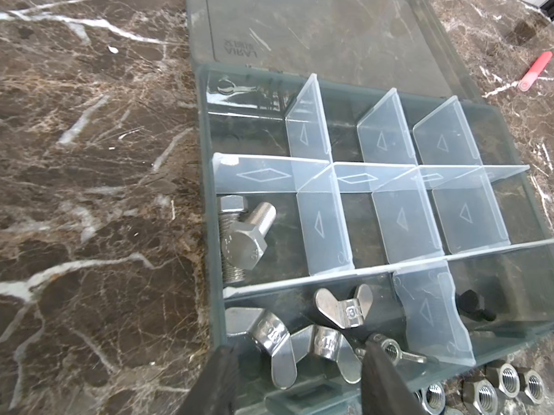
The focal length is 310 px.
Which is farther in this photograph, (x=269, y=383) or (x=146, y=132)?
(x=146, y=132)

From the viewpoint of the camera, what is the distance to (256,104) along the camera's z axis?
0.780 ft

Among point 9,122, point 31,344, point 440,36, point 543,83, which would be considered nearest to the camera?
point 31,344

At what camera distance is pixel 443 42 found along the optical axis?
352 mm

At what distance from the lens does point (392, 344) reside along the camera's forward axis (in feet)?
0.702

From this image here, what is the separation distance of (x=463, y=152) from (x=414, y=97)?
6.2cm

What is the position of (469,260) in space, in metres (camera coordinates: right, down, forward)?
(0.184, 0.046, 0.288)

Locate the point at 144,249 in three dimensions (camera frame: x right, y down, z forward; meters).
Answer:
(-0.079, 0.023, 0.199)

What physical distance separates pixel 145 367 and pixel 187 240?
68mm

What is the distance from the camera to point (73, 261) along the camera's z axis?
0.608ft

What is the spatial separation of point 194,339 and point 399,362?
13.4 centimetres

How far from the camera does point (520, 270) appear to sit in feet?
0.946

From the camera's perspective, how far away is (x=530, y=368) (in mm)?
279

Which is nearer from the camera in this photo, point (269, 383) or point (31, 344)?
point (31, 344)

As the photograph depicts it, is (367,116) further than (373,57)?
No

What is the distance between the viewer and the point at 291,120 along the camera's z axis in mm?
243

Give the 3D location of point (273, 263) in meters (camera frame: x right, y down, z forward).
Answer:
(-0.002, 0.036, 0.222)

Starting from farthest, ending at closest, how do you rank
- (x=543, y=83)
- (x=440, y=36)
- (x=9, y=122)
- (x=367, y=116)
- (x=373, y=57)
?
(x=543, y=83) > (x=440, y=36) > (x=373, y=57) > (x=367, y=116) > (x=9, y=122)

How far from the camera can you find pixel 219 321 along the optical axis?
15.5cm

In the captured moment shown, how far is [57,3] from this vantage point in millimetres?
223

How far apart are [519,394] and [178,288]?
29.6 centimetres

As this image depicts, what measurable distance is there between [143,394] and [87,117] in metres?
0.159

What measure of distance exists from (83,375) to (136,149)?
123 millimetres
